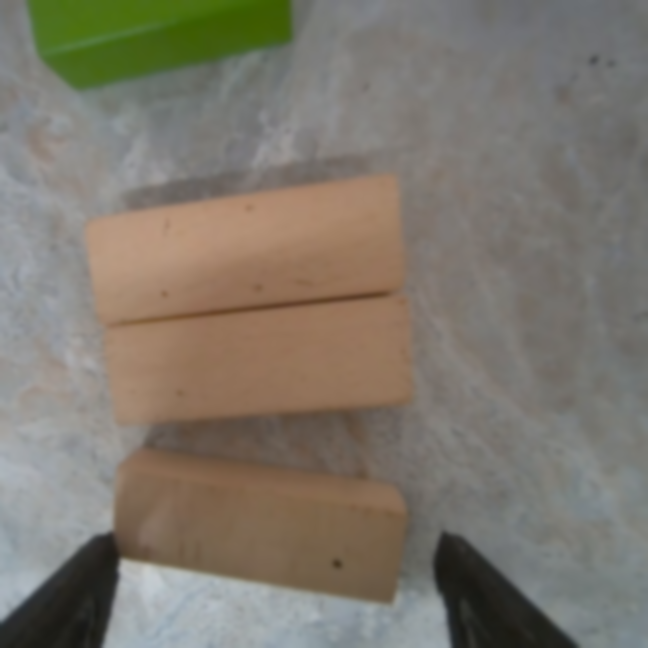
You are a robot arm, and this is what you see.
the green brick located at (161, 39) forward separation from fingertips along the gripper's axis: 1.8 inches
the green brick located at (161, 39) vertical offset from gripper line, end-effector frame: 4.3 inches up
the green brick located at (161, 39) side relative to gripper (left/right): left
